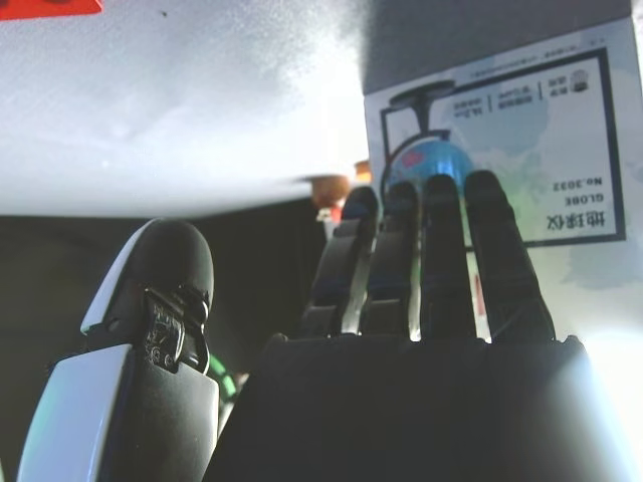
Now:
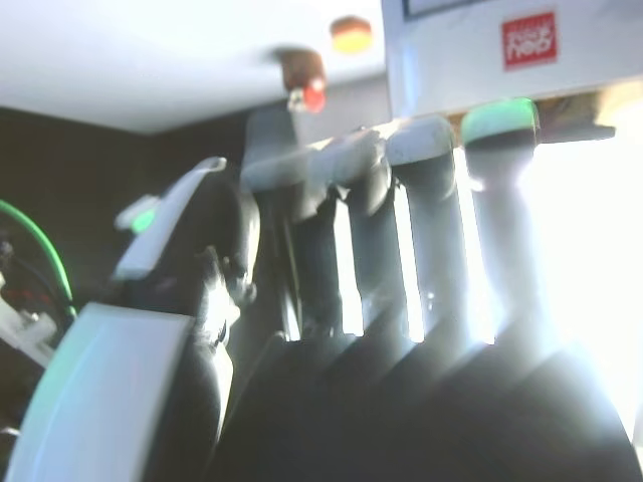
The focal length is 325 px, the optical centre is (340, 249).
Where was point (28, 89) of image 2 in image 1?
[128, 199]
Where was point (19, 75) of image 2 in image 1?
[123, 195]
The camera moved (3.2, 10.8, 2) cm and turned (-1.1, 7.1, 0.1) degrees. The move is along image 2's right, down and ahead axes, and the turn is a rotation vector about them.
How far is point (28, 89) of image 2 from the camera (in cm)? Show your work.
Same point in image 1: (128, 199)
Lens distortion: too large to triangulate
Depth ~ 35.1 cm
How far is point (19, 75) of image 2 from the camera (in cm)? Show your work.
Same point in image 1: (123, 195)
Lens distortion: too large to triangulate
Depth ~ 32.2 cm
